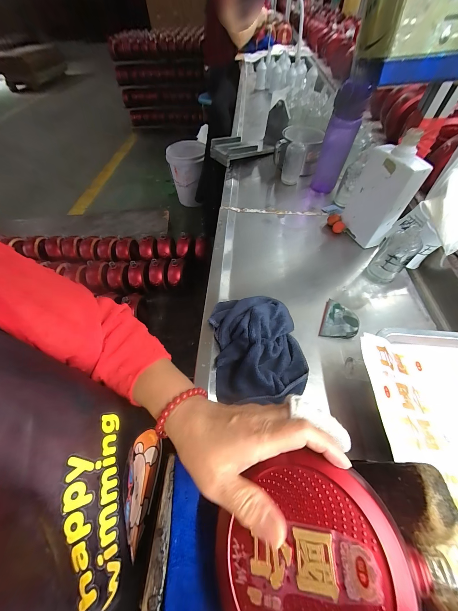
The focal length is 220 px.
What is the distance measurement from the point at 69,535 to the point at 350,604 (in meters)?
0.20

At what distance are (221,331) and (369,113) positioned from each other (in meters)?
1.14

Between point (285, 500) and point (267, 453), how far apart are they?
0.120 ft

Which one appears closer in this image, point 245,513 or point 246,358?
point 245,513

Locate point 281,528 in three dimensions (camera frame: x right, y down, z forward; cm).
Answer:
(3.5, 15.0, 15.1)

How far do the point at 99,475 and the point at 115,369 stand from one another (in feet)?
0.35

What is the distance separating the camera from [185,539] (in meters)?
0.21

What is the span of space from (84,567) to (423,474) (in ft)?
0.85

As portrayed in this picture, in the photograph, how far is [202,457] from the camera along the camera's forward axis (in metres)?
0.18

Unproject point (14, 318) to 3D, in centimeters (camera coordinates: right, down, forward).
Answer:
(-18.4, 1.1, 19.2)

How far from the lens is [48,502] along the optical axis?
162mm

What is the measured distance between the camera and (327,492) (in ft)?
0.56

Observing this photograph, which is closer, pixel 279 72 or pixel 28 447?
pixel 28 447

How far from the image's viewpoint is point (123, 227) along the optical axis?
154.2 cm

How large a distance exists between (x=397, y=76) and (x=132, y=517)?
2.312ft

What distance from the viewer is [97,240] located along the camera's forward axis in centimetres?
100.8

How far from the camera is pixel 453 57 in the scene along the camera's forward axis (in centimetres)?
33.6

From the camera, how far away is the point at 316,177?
0.69 metres

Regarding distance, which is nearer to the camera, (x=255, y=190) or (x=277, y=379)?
(x=277, y=379)

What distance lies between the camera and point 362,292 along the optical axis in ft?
1.68

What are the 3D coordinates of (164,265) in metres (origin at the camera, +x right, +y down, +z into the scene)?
(-0.259, -0.161, 0.895)

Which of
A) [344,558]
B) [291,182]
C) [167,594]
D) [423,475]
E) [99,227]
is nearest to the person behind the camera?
[344,558]

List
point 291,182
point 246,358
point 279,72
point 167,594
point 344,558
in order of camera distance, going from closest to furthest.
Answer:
point 344,558
point 167,594
point 246,358
point 291,182
point 279,72
